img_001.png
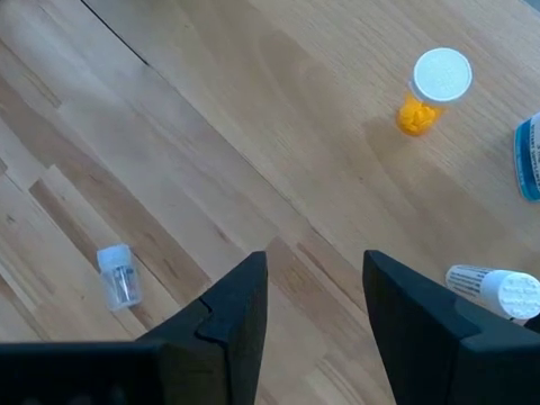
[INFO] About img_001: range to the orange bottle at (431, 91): 7 in
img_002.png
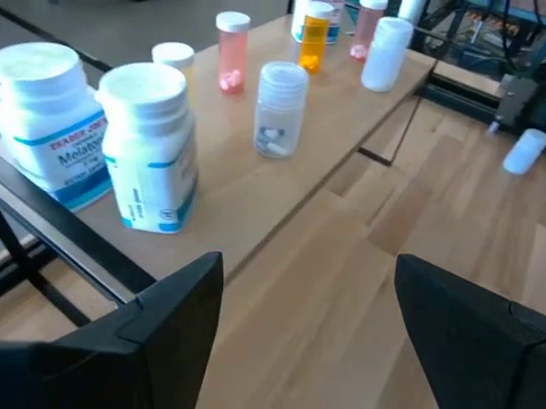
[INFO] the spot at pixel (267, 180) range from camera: 10 in
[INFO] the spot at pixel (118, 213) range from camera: 9 in
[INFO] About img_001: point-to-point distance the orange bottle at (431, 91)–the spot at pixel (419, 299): 5 in
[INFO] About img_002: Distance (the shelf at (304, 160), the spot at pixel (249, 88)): 4 in
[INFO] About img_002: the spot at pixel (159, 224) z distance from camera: 8 in
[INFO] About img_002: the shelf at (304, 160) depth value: 11 in
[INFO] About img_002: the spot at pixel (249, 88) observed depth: 13 in
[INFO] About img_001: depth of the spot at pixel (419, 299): 3 in
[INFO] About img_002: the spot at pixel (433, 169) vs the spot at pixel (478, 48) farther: the spot at pixel (478, 48)
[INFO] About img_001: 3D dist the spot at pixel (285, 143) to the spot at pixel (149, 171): 9 in
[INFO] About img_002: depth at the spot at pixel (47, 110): 7 in
